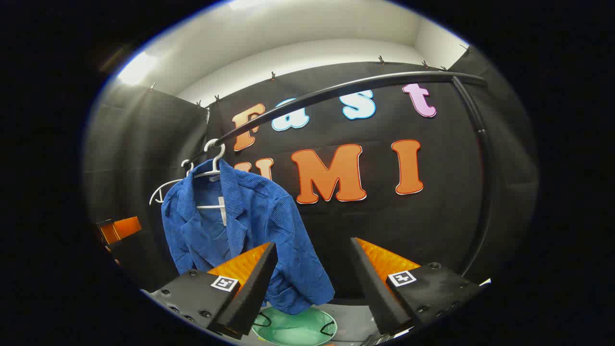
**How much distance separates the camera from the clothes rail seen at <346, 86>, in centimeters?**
around 16.5 centimeters

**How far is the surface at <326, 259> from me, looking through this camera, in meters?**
around 0.790 meters

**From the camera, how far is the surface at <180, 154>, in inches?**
around 34.2 inches

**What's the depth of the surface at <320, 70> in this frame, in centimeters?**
around 81.6 centimeters

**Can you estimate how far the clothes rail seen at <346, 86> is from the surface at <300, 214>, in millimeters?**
around 745 millimeters

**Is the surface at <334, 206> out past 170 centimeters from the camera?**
no

